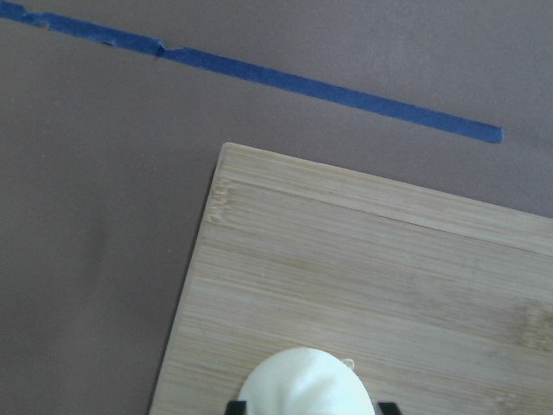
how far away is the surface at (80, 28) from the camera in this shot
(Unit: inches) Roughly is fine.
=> 9in
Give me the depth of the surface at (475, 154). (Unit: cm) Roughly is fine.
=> 22cm
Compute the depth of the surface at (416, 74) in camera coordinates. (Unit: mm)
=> 228mm
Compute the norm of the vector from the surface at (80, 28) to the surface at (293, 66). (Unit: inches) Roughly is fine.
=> 5in
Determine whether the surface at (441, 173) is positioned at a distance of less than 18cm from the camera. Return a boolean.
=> False
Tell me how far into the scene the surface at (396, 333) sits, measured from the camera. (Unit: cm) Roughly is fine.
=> 19cm
